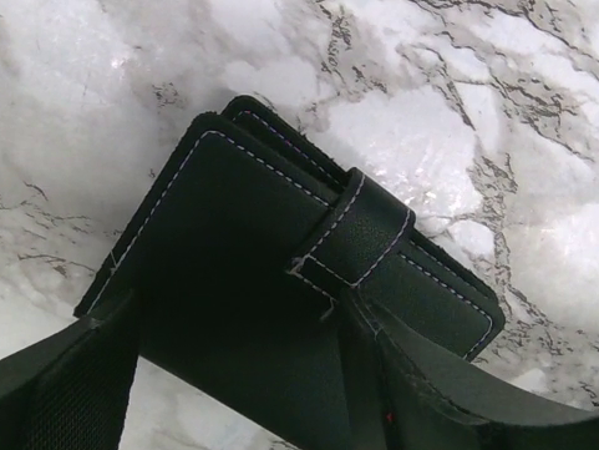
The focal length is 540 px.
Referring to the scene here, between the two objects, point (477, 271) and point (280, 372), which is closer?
point (280, 372)

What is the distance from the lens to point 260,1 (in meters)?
0.150

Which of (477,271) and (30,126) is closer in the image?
(30,126)

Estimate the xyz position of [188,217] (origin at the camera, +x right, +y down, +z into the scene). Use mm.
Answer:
(-29, -2, 138)

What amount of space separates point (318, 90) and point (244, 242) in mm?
51

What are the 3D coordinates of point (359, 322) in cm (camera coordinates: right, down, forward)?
(1.3, 2.2, 12.3)

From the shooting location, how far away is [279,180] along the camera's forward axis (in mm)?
140

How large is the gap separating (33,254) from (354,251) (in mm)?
93

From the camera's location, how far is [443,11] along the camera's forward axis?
0.527 feet

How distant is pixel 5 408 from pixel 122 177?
0.094 metres

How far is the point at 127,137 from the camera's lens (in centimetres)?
15.2

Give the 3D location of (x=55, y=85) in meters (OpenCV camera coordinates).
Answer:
(-0.067, -0.038, 0.145)

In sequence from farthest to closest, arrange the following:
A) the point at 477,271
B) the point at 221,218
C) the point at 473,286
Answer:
1. the point at 477,271
2. the point at 473,286
3. the point at 221,218

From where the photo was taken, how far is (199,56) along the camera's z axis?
0.150m

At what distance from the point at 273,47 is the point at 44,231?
3.34 inches

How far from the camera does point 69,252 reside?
0.511ft

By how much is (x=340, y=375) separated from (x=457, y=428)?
0.314 feet

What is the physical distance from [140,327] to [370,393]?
0.066 meters

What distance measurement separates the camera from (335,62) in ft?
0.518

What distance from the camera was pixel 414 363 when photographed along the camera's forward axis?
92 millimetres

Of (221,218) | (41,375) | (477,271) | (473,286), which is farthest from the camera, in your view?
(477,271)

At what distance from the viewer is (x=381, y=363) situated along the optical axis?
3.97 inches

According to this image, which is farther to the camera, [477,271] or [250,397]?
[477,271]
